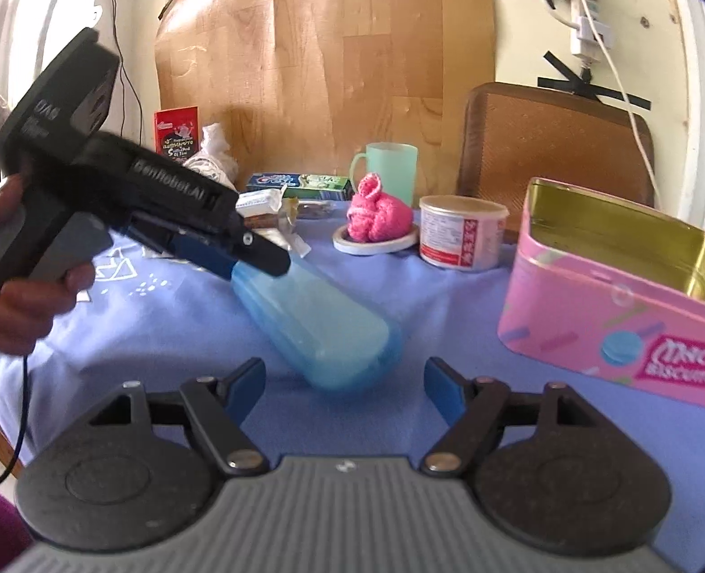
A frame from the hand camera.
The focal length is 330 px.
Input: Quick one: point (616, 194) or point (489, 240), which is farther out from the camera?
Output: point (616, 194)
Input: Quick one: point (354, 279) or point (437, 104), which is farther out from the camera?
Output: point (437, 104)
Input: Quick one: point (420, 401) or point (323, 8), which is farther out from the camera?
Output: point (323, 8)
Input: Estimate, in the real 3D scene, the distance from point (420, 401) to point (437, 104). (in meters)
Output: approximately 0.507 meters
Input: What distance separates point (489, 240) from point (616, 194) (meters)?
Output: approximately 0.369 meters
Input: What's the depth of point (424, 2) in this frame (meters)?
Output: approximately 0.400 meters
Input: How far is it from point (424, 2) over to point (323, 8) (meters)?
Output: approximately 0.186 meters
